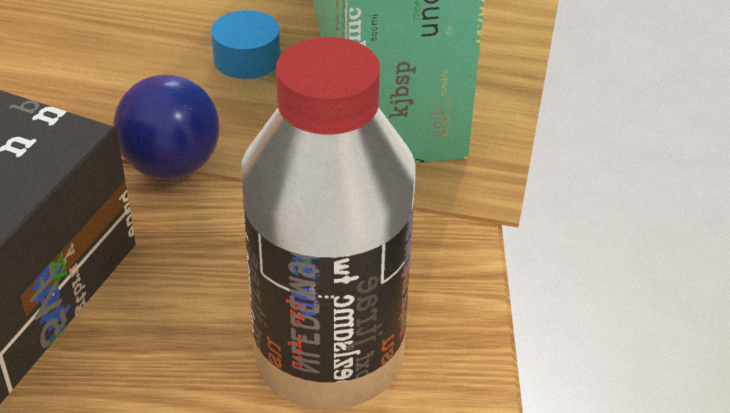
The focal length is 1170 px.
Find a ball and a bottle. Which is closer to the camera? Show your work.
Ball: at (166, 126), depth: about 45.5 cm
Bottle: at (328, 230), depth: about 34.4 cm
Compare the depths: 34.4 < 45.5
Answer: bottle
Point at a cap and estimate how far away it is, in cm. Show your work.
Position in the image: (245, 44)
Opposite edges: (212, 45), (279, 43)
Size in pixels = sqrt((279 - 212)^2 + (45 - 43)^2) = 67 px
Real size: about 3.0 cm
Distance = focal length * real size / size in pixels = 1170 * 3.0 / 67 = 52.4 cm
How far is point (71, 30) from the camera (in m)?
0.56
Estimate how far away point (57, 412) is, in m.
0.40
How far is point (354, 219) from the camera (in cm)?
34.4
